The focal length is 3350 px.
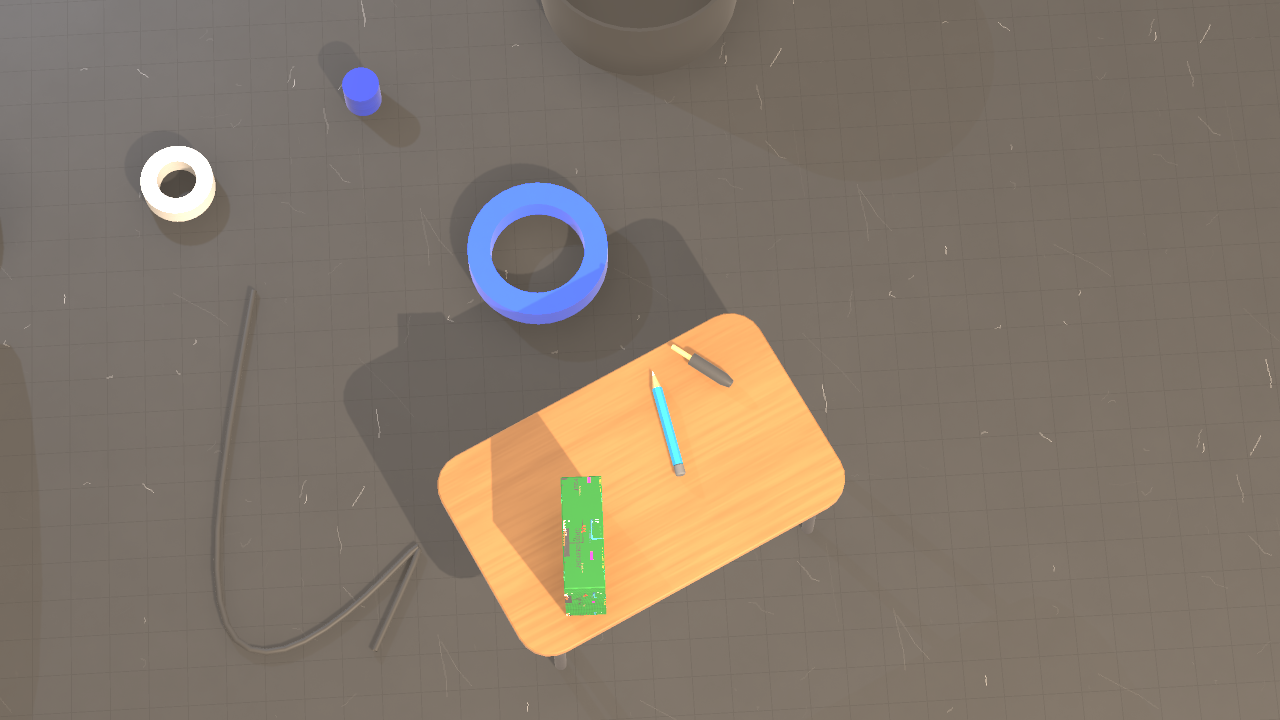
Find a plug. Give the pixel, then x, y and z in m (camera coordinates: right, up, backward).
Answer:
[705, 367], at (0.050, -0.006, -2.547)

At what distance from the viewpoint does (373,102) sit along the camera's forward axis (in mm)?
2730

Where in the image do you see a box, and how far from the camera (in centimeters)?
(583, 545), 242.9 centimeters

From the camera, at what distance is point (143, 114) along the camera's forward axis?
2.75m

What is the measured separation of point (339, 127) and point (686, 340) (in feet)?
1.24

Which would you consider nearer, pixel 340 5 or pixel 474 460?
pixel 474 460

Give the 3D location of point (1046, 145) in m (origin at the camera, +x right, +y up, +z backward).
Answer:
(0.333, 0.176, -2.739)

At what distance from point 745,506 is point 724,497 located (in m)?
0.02

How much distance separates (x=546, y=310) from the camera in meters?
2.67

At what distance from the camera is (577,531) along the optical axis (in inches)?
95.78

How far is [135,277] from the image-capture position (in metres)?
2.70

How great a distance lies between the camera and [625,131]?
2.74 meters

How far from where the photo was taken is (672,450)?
2529 millimetres

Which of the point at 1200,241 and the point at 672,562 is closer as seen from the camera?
the point at 672,562

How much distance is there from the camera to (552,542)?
8.249 feet

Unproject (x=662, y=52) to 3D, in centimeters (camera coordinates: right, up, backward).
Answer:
(1.8, 24.9, -271.6)

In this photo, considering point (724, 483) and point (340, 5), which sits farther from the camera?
point (340, 5)

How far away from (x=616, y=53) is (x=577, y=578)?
0.50 m

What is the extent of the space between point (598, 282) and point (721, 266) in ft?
0.34
